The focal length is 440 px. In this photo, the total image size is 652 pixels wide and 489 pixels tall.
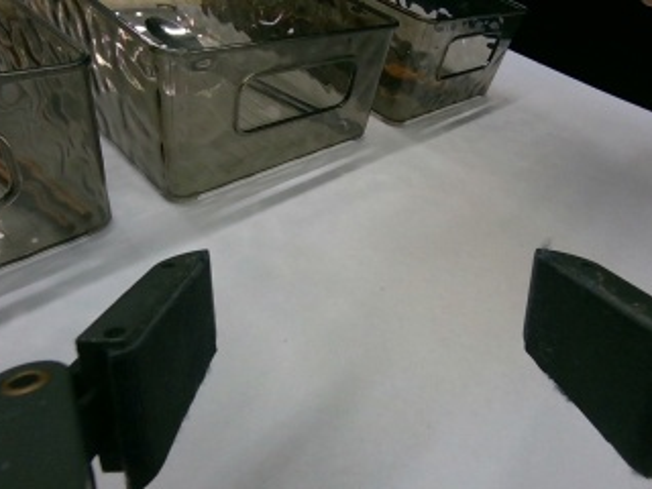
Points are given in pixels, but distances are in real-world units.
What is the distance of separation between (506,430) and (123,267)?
6.60 inches

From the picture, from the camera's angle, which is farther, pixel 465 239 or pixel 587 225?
pixel 587 225

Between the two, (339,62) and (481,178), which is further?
(481,178)

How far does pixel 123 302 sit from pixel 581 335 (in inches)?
3.27

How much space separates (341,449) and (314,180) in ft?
0.51

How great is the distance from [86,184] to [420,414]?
0.16 metres

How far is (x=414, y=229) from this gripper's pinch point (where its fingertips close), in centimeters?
13.9

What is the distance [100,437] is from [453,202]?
0.24 meters

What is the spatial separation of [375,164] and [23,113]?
19.5cm

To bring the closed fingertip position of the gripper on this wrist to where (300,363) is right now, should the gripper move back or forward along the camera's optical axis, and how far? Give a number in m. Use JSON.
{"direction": "forward", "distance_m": 0.058}

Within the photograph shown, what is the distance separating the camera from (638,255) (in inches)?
10.52

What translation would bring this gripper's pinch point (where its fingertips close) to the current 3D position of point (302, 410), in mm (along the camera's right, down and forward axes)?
(-20, 51, 44)

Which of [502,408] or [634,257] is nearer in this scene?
[502,408]

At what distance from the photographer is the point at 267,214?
23.1cm

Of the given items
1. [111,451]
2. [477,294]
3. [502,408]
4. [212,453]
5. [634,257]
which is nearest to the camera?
[111,451]

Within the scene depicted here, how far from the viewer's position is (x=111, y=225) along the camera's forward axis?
8.07 inches

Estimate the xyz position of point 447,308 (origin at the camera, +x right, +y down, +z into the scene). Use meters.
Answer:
(0.057, 0.030, 0.206)

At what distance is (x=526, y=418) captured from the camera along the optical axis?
171mm

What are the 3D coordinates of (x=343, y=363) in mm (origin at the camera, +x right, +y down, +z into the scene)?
(7, 47, 174)

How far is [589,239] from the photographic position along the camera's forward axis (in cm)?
27.1

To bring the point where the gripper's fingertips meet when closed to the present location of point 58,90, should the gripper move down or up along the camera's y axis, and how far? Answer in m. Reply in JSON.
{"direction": "up", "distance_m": 0.060}

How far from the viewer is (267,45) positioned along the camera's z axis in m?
0.20

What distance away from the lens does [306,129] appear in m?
0.26

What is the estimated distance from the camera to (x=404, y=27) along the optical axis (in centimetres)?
29.1

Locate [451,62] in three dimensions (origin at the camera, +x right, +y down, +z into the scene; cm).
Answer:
(9.4, -13.7, 32.9)

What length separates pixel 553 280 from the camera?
0.09m

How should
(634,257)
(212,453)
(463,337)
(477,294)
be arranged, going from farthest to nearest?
(634,257), (477,294), (463,337), (212,453)
